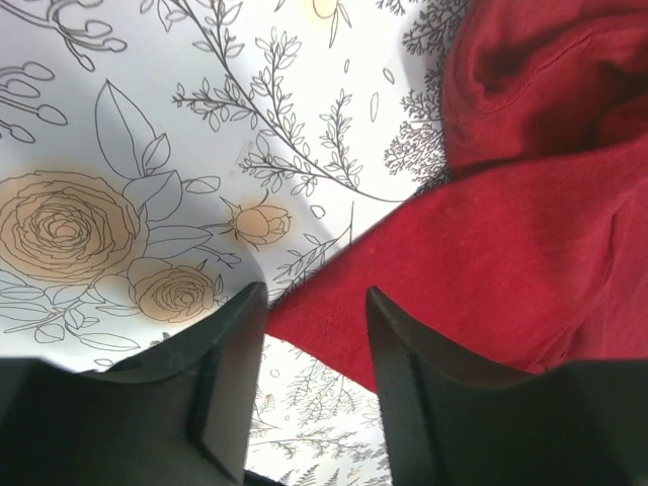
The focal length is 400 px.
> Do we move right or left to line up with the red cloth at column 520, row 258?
Going by the photo, right.
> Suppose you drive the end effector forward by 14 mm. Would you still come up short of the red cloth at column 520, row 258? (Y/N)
Y
